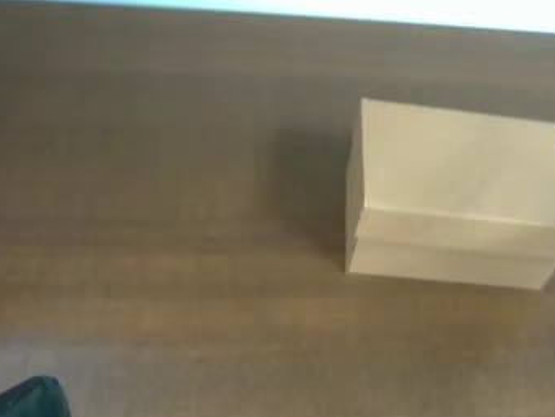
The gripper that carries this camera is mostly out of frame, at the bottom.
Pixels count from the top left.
Tell me the sideways distance I'd have to cover to line up with the box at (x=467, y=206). In meters, please. Tell me briefly. Answer: Should be 0.11 m right.
The box: how far in front of the fingers, along the direction the hand points (meters)? Tell me briefly. Answer: 0.32 m in the pointing direction.
